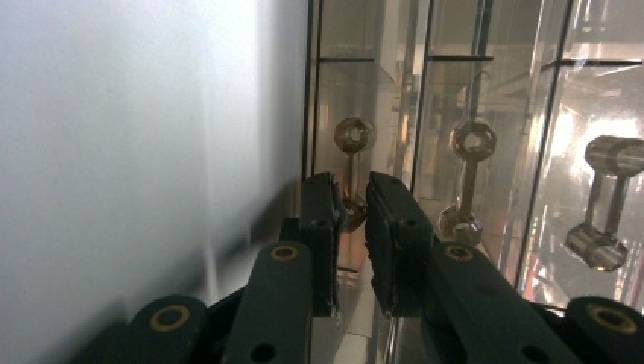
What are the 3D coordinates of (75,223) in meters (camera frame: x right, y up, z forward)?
(-0.033, -0.006, 0.043)

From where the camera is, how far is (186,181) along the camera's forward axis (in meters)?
0.06

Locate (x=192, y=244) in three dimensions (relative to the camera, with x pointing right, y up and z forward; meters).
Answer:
(-0.026, -0.013, 0.067)

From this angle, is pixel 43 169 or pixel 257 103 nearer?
pixel 43 169

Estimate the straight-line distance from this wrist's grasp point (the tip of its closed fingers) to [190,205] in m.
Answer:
0.06

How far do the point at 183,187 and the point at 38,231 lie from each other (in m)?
0.02

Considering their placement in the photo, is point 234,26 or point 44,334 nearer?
point 44,334

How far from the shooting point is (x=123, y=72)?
0.05 meters

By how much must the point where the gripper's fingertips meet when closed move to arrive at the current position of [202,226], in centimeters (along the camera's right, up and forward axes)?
(-3.4, -0.3, -4.3)

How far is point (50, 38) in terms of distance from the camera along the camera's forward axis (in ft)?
0.12

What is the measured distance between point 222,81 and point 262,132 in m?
0.02

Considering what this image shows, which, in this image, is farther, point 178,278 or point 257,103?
point 257,103

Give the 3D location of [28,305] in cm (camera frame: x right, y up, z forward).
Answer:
(-3.5, -1.5, 4.0)

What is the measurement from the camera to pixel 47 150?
3.9cm

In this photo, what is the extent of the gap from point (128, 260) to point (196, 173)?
0.064 ft

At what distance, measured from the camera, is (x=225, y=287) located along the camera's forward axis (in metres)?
0.07

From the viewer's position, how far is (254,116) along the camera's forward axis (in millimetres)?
82

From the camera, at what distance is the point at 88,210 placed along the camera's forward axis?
45 millimetres

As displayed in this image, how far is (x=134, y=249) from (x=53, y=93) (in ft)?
0.09

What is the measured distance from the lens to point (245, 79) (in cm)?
7.6

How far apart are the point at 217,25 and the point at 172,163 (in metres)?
0.03

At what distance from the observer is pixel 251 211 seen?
0.09 meters
